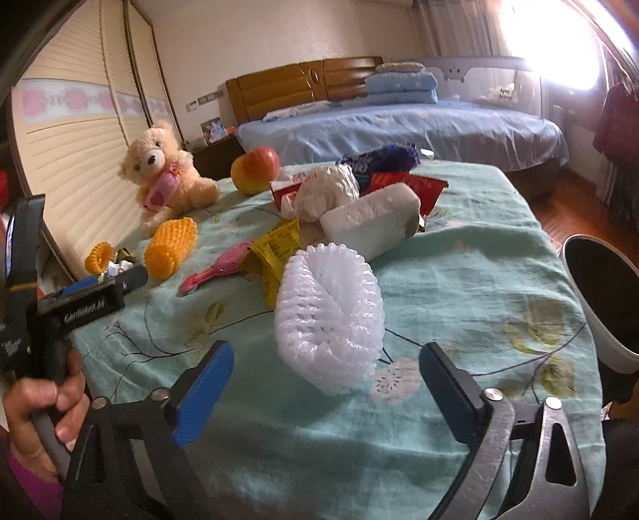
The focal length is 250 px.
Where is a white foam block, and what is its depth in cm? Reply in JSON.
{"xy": [371, 224], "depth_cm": 17.8}
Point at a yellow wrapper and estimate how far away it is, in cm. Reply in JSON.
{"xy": [269, 253], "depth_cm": 18.4}
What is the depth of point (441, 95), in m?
1.626
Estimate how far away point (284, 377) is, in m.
0.146
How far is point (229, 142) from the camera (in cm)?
178.4
